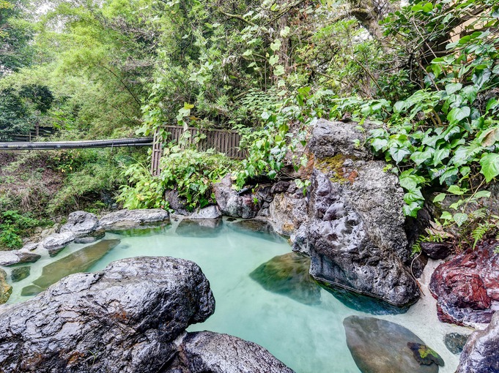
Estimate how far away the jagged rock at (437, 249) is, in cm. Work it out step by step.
Edge pixels: (421, 249), (451, 251)
Real size ≈ 31.5 cm
Size in pixels = √((451 − 421)² + (251 − 249)²) = 30 px
Focal length ≈ 260 px
Distance from the camera = focal length × real size ÷ size in pixels = 260 × 31.5 ÷ 30 = 273.0 cm
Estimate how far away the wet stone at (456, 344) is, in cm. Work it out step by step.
Edge pixels: (443, 338), (468, 338)
Real size ≈ 20.3 cm
Size in pixels = 468 − 443 = 25 px
Distance from the camera = focal length × real size ÷ size in pixels = 260 × 20.3 ÷ 25 = 211.1 cm
